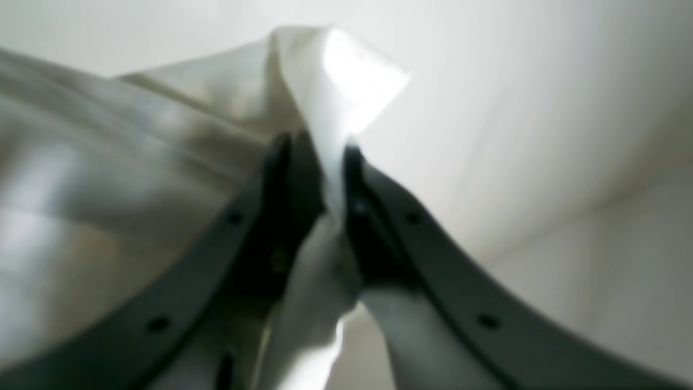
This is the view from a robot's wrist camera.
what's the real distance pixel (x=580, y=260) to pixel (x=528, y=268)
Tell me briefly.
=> About 91 millimetres.
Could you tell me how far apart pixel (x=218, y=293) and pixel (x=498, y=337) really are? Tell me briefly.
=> 43 millimetres or so.
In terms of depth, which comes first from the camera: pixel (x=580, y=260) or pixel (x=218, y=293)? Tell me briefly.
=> Should be pixel (x=218, y=293).
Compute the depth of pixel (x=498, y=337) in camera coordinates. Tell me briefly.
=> Looks like 57 millimetres.
